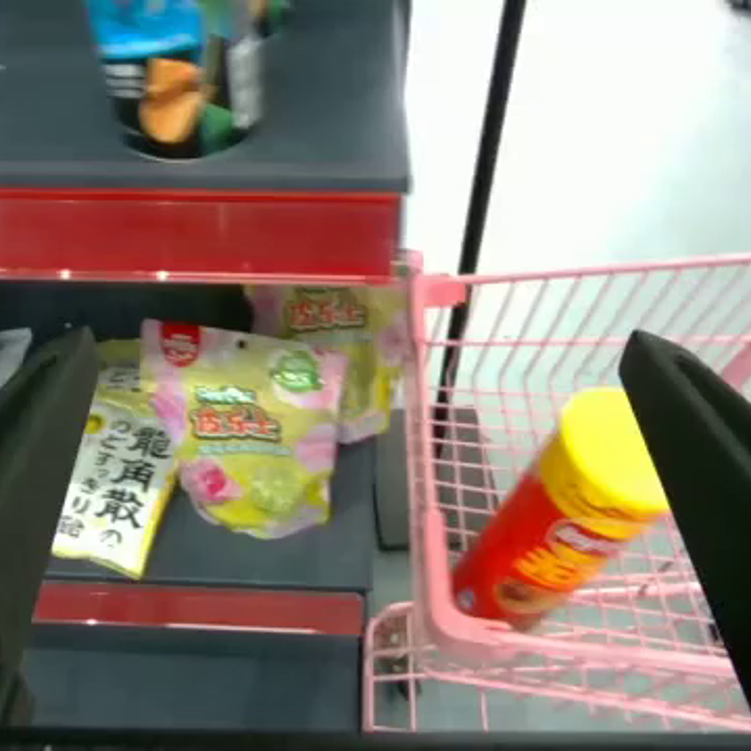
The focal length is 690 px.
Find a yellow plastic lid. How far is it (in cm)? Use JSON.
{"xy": [601, 430], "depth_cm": 34.7}
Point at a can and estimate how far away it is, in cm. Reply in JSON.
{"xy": [587, 499], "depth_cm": 34.1}
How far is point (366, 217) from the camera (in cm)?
30.2
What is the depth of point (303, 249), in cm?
31.0
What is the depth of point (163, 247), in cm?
31.5
